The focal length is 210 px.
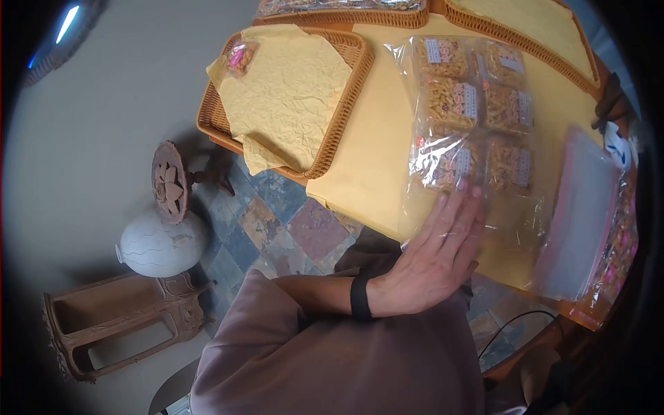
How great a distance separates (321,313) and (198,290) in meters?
1.683

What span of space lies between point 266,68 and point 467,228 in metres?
0.426

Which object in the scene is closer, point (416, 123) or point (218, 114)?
point (416, 123)

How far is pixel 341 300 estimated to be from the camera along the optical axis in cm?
27.8

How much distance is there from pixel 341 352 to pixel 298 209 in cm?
107.1

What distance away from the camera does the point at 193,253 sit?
1348 millimetres

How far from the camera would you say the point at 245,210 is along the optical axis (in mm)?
1408

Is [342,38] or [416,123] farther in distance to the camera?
[342,38]

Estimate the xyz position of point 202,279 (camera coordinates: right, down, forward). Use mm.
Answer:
(-1126, 709, 1592)

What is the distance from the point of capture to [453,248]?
0.616 feet

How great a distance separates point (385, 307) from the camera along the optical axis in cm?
23.2

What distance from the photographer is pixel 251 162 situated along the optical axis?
328mm

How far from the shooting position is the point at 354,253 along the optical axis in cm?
47.7

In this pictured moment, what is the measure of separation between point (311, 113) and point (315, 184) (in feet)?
0.385

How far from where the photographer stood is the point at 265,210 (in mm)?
1335

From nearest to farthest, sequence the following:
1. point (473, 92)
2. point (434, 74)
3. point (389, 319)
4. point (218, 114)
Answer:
point (473, 92) → point (434, 74) → point (389, 319) → point (218, 114)

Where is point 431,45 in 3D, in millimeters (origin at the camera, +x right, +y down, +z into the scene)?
(136, -202, 195)

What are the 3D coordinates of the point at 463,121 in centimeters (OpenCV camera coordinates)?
(16.1, -9.4, 20.0)

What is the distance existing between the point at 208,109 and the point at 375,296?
510 millimetres

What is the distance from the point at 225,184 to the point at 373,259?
132.0 cm

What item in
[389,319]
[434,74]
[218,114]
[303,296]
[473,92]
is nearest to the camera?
[473,92]

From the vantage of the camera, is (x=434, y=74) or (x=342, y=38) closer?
(x=434, y=74)

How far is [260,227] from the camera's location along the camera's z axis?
1.363 metres
